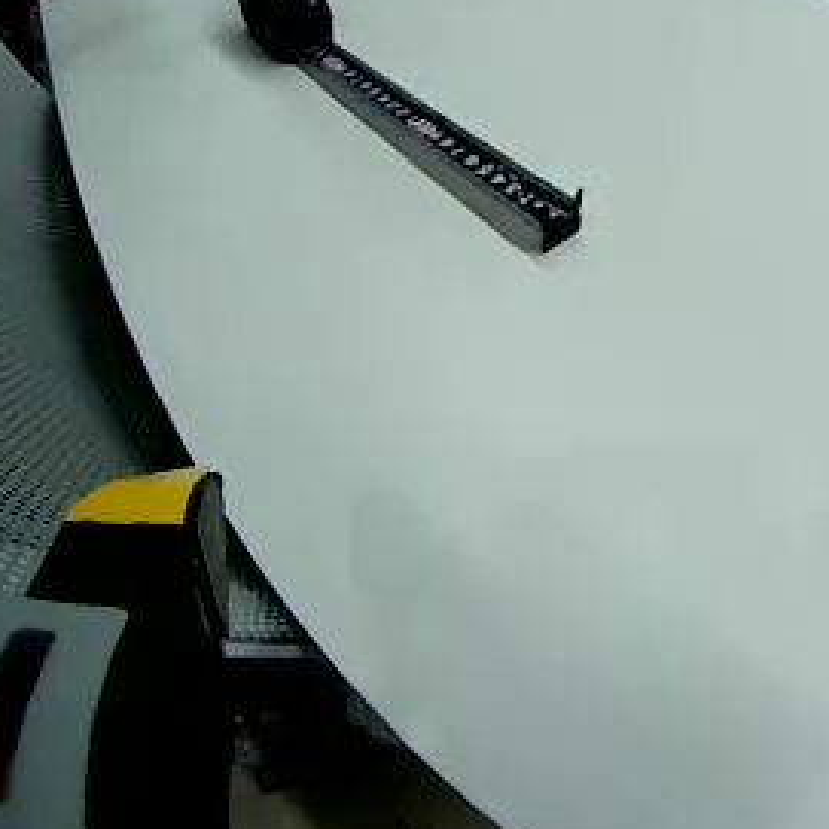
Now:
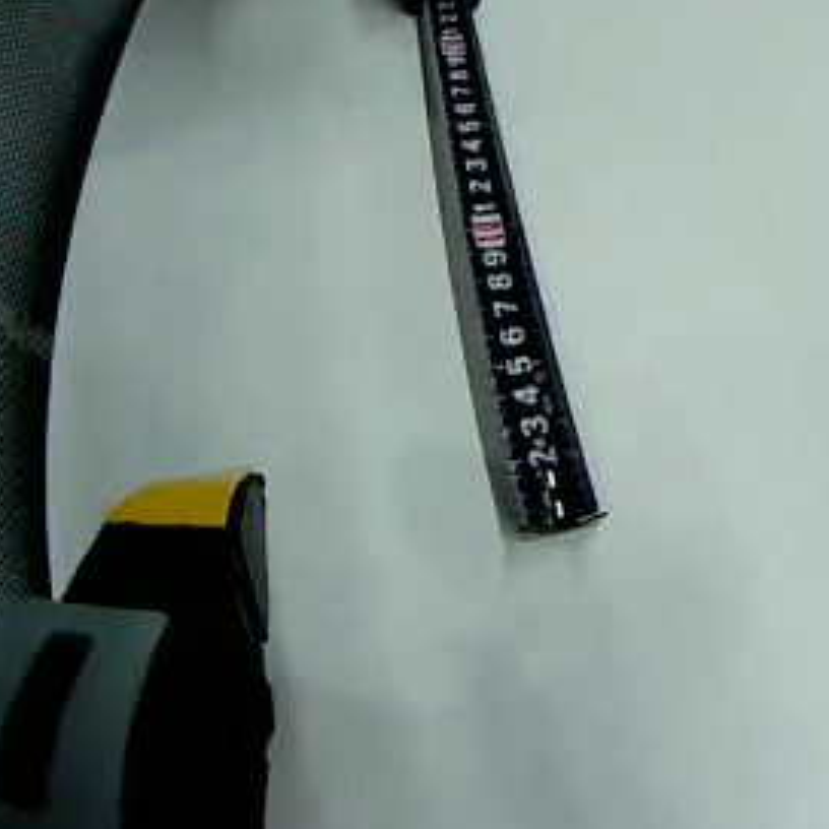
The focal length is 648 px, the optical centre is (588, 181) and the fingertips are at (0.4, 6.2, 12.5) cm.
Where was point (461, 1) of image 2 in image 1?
[323, 40]
